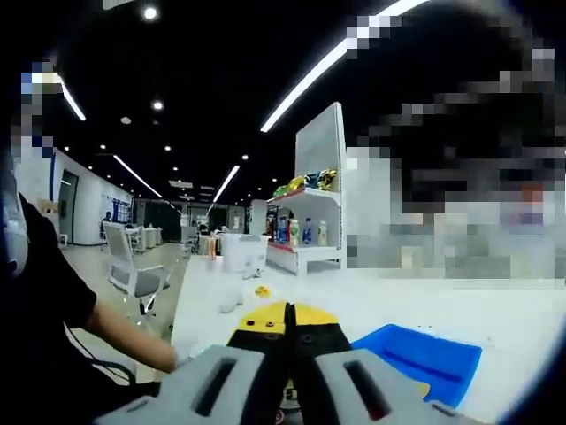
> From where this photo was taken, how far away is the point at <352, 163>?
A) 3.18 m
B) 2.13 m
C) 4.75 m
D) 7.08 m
A
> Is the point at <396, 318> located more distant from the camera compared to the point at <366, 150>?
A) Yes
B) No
B
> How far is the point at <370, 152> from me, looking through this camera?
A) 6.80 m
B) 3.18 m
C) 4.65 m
B
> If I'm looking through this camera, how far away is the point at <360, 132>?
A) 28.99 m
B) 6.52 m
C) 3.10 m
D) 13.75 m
C
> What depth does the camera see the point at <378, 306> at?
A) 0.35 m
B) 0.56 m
B
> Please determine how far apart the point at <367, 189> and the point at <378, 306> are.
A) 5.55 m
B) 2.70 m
B
